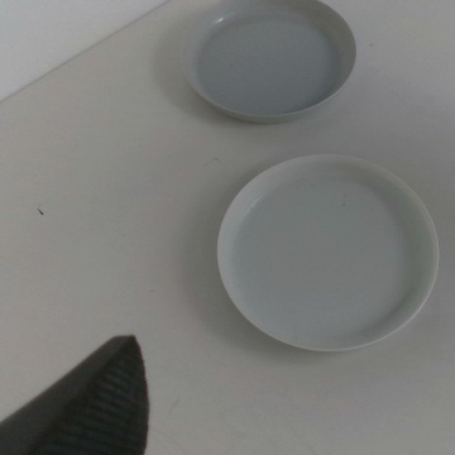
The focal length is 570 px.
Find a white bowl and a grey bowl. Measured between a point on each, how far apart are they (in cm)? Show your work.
White bowl: at (327, 250), depth ≈ 50.6 cm
Grey bowl: at (268, 57), depth ≈ 66.9 cm
Offset across the image ≈ 22.8 cm
Depth offset = 66.9 - 50.6 = 16.3 cm
Distance = √(offset across the image² + depth offset²) = √(22.8² + 16.3²) = 28.0 cm
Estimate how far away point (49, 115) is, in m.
0.606
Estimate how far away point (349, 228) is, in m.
0.520
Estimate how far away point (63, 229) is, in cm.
52.6
